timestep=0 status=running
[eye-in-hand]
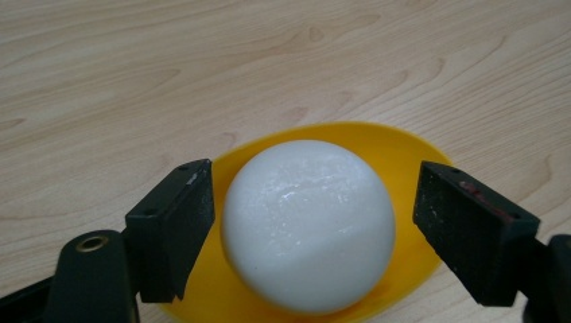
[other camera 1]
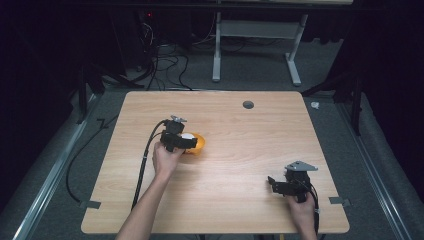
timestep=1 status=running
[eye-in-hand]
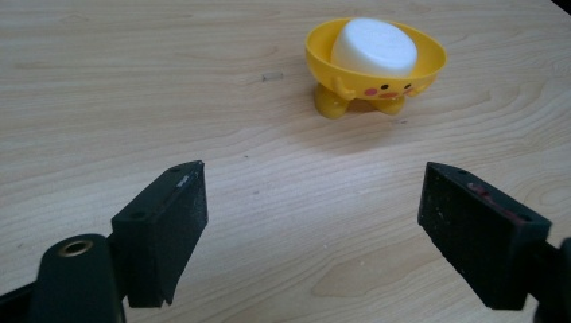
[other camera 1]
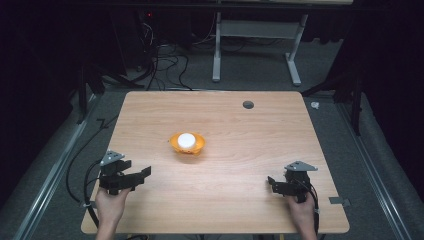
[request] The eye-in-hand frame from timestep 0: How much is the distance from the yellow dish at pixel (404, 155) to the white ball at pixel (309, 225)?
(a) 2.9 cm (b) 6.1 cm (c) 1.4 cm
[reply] b
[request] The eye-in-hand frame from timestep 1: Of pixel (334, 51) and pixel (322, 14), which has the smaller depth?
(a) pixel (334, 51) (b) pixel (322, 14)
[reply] a
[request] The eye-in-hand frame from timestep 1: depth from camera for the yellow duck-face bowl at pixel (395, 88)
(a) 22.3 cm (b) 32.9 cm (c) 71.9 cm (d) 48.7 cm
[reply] a
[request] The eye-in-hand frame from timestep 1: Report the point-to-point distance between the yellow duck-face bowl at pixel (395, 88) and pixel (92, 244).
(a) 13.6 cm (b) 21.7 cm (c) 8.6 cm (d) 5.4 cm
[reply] b
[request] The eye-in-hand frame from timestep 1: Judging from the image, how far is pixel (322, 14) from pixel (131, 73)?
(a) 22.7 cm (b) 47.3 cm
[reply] a
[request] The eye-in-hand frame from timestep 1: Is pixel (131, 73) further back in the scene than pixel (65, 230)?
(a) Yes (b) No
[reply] a
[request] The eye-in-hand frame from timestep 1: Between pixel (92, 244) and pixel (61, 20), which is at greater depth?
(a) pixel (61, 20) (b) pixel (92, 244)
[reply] a
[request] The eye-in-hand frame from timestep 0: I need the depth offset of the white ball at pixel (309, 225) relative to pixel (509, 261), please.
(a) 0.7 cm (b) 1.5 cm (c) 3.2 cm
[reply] c
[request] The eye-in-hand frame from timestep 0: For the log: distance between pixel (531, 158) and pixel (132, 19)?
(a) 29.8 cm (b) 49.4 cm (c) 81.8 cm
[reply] a
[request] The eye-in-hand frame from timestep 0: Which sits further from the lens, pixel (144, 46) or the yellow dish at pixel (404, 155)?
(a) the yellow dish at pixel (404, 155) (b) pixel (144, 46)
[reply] b
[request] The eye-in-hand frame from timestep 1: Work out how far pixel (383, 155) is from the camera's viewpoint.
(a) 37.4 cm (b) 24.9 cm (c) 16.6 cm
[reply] b
